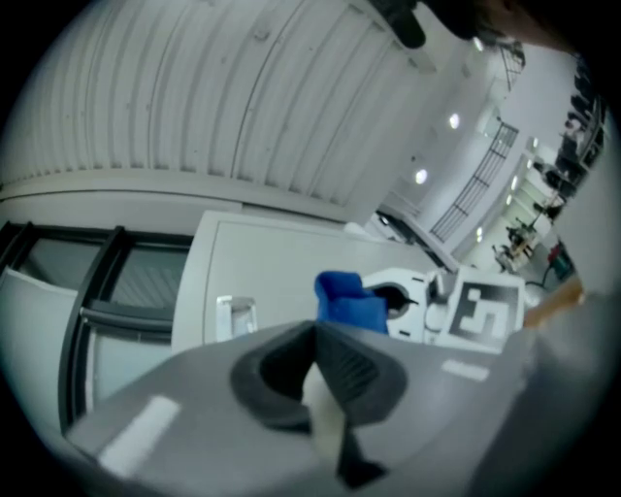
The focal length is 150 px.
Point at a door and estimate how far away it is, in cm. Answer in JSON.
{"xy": [271, 268], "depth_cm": 20.8}
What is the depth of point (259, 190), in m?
1.168
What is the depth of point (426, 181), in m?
3.900
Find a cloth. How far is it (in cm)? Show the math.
Pixel: (347, 303)
Endpoints: (315, 292), (387, 306)
Apparent size = √((387 - 315)² + (306 - 292)²) = 73 px
True size ≈ 7.8 cm
Depth = focal length · true size / apparent size = 150 · 7.8 / 73 = 16.0 cm
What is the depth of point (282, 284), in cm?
19.6
